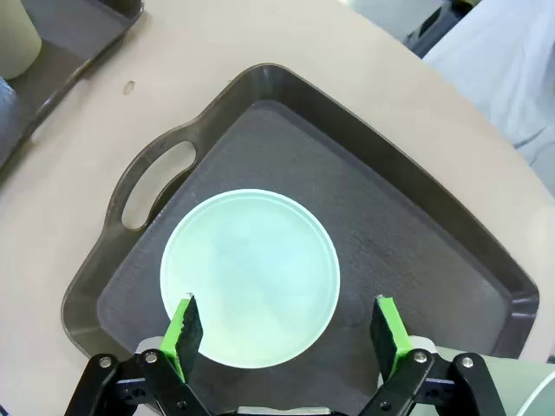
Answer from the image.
[request] What distance separates the tray @ <261, 73> from the camera (centimeters)? A rough figure will do. Don't use digits.
[reply] Twenty-five centimetres
[request] Which one is closer up, the surface at <224, 113> or the surface at <243, 271>?
[reply] The surface at <243, 271>
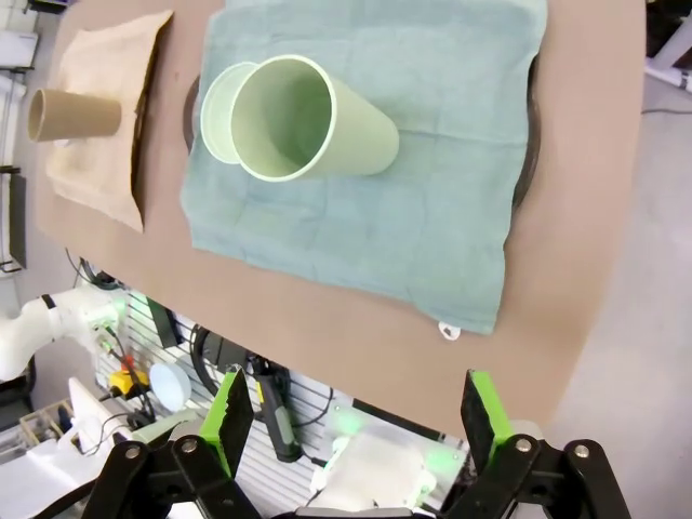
[request] What distance separates the mint cup @ <302, 120> from the camera (centimeters)? A rough figure will do. Don't use digits.
[reply] Thirty-three centimetres
[request] Which one is closer up, the surface at <145, 452> or the surface at <49, 102>?
[reply] The surface at <145, 452>
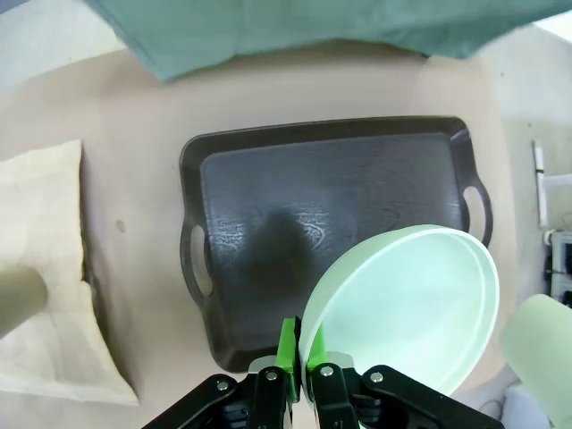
[request] What distance separates the surface at <39, 392> from the camera (centimeters)? A rough figure will do. Don't use digits.
[reply] Thirty-two centimetres
